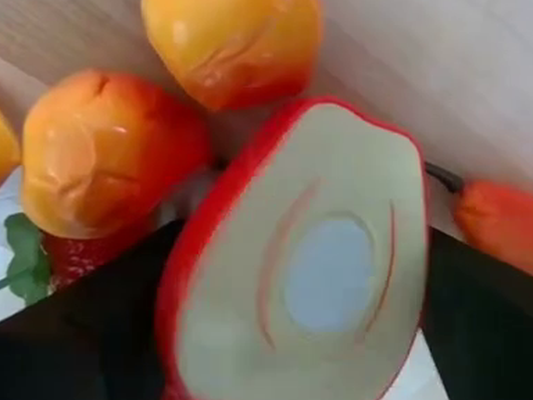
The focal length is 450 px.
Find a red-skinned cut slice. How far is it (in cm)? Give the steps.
Position in the image: (344, 345)
Opposite edges: (172, 254), (425, 254)
Apparent size = 425 − 172 = 253 px
Actual size ≈ 4.6 cm
Depth = focal length × actual size ÷ apparent size = 450 × 4.6 ÷ 253 = 8.2 cm
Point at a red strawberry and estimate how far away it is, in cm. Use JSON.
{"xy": [77, 256], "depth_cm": 8.9}
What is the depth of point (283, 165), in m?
0.071
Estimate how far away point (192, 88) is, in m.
0.073
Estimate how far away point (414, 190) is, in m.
0.081
